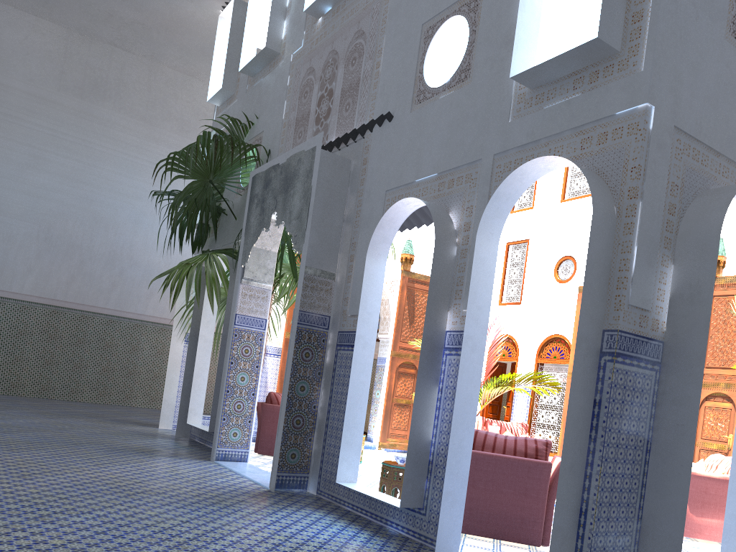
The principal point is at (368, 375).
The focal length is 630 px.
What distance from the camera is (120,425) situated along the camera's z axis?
6.83 m

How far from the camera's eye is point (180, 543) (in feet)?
8.70

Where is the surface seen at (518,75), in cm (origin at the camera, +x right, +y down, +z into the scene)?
(69, -137, 287)

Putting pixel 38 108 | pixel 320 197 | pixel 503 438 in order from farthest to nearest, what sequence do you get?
pixel 38 108 > pixel 320 197 > pixel 503 438

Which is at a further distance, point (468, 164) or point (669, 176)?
point (468, 164)

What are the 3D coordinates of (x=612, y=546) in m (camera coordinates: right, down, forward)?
(0.96, 0.67, 2.48)

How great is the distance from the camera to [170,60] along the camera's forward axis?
9.33 metres

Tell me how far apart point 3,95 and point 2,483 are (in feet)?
24.1

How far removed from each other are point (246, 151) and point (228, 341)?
67.5 inches

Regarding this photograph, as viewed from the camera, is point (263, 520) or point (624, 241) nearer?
point (624, 241)

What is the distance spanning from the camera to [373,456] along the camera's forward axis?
7849mm

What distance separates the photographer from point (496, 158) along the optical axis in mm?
3133

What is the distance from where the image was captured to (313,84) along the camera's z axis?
506 cm

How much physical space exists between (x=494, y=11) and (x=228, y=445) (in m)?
3.57

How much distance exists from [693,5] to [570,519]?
7.02 feet

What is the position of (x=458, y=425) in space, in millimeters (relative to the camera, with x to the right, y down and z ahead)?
(425, 234, 2965)

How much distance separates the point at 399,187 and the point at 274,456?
6.20ft

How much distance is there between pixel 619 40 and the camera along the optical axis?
2576 mm

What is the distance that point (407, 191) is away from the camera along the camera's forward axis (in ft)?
12.3

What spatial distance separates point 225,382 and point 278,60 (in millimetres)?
3024

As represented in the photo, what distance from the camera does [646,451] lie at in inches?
101

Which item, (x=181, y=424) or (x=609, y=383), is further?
(x=181, y=424)

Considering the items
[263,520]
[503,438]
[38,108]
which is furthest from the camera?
[38,108]
